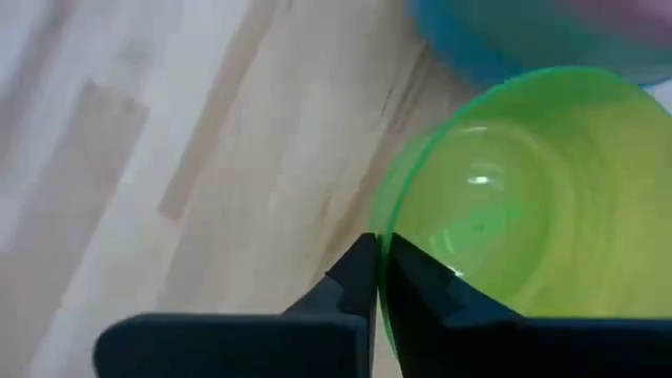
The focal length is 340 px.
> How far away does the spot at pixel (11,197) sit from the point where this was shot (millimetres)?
roughly 204 mm
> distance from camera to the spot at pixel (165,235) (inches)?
roughly 8.2 in
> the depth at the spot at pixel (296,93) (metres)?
roughly 0.216 m
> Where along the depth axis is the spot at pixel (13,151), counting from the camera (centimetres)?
roughly 20.5 cm
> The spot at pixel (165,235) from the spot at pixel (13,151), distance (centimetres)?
roughly 10.5 cm
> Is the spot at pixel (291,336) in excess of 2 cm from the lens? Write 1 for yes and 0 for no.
1
